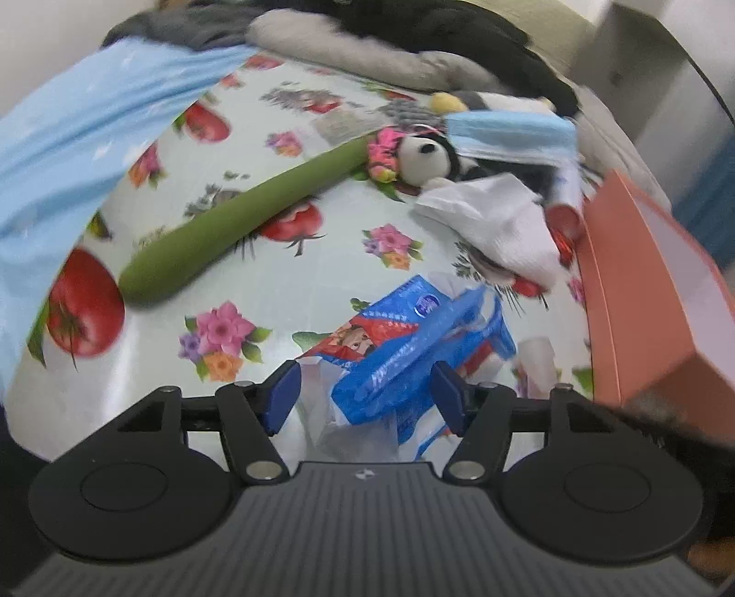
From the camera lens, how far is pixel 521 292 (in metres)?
0.33

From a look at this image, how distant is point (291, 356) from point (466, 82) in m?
0.64

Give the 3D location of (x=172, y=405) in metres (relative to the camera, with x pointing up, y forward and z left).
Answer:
(-0.031, 0.077, 0.051)

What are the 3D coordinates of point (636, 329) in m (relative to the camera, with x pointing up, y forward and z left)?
(-0.039, 0.248, -0.253)

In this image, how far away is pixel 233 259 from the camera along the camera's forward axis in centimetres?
25.0

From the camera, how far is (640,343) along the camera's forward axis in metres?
0.23

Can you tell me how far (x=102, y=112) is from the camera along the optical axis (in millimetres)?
302

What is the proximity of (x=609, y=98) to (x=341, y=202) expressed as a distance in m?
2.40

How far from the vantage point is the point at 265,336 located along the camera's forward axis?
22.1 cm

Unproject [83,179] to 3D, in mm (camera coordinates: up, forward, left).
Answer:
(106, 234, 272)

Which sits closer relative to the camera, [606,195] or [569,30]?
[606,195]

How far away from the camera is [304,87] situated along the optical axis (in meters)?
0.47

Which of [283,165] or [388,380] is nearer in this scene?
[388,380]

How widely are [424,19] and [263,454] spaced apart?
0.82 m

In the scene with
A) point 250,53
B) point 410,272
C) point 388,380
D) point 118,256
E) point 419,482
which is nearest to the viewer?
point 419,482

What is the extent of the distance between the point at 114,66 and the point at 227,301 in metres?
0.60

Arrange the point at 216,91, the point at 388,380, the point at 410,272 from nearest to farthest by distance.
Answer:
the point at 388,380
the point at 410,272
the point at 216,91

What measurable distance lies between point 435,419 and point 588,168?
806 mm

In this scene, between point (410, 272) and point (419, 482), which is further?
point (410, 272)

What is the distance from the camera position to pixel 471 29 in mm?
543

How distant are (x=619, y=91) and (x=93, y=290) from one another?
8.599ft

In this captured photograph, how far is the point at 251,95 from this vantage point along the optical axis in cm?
41.2

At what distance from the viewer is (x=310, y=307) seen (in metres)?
0.24
